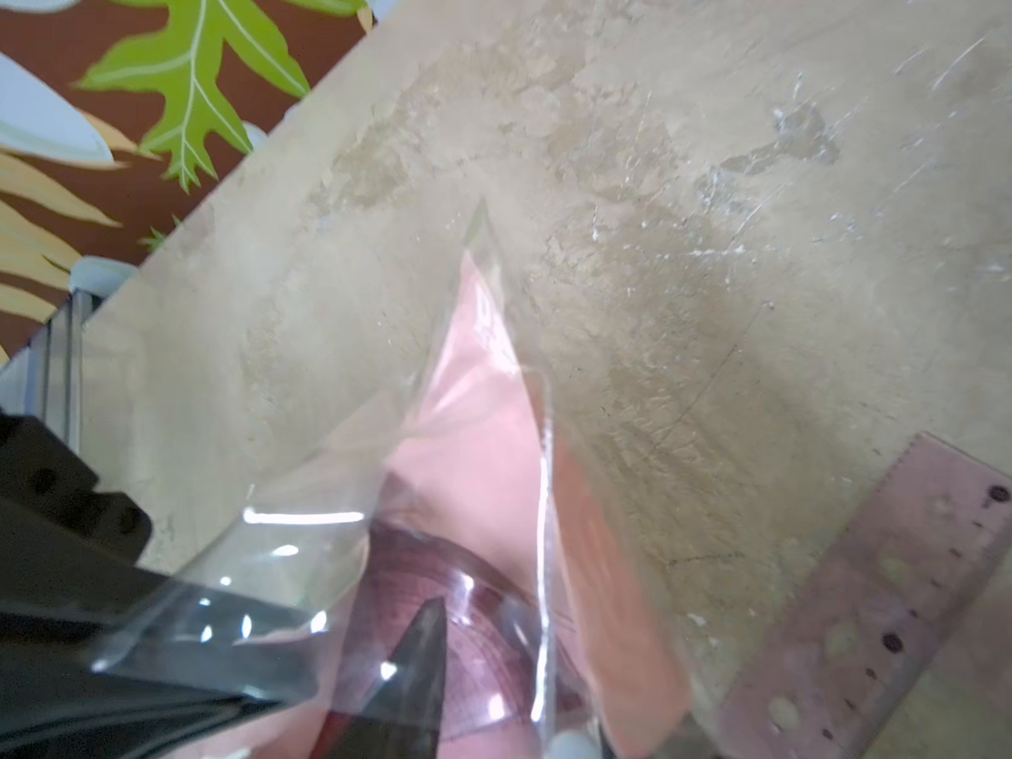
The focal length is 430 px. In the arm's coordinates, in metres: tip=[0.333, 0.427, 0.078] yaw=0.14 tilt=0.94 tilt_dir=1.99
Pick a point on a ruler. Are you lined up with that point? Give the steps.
Ruler: at (910, 562)
Where the gripper would land if it went straight down: (587, 607)
Error right in the picture ≈ 0.097 m
Error up in the picture ≈ 0.014 m
Picture right, in the arm's axes = (cos(yaw), sin(yaw)) = (cos(0.14), sin(0.14)) = (0.990, 0.140)
Picture up, in the arm's axes = (-sin(yaw), cos(yaw)) = (-0.140, 0.990)
Move = error right × picture right + error up × picture up = 0.097 × (0.990, 0.140) + 0.014 × (-0.140, 0.990) = (0.094, 0.027) m
Target = tip + move = (0.333, 0.427) + (0.094, 0.027) = (0.427, 0.454) m
Distance to move = √(0.094² + 0.027²) = 0.098 m
Lined up (within 0.02 m)? 0.098 ≥ 0.02, so no
